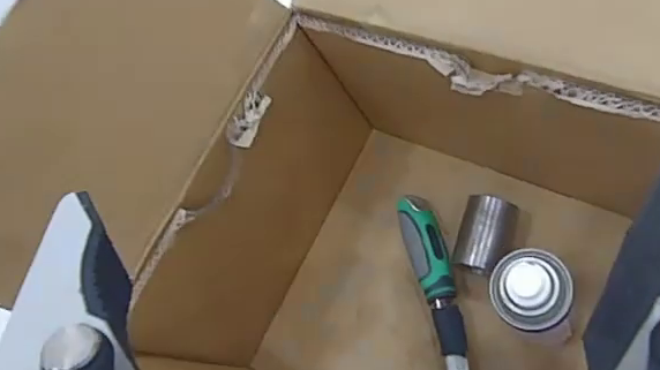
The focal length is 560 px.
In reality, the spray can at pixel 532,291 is 4.2 cm wide.
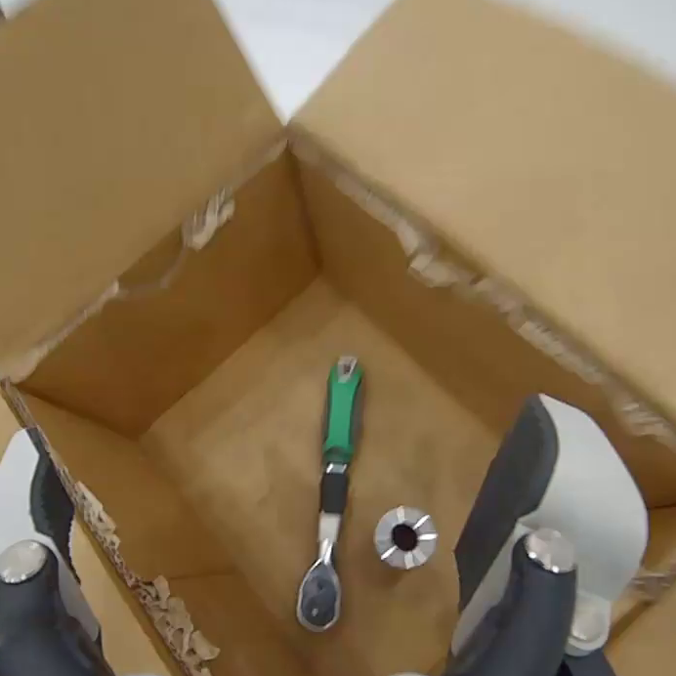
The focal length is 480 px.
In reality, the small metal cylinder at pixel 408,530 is 4.3 cm wide.
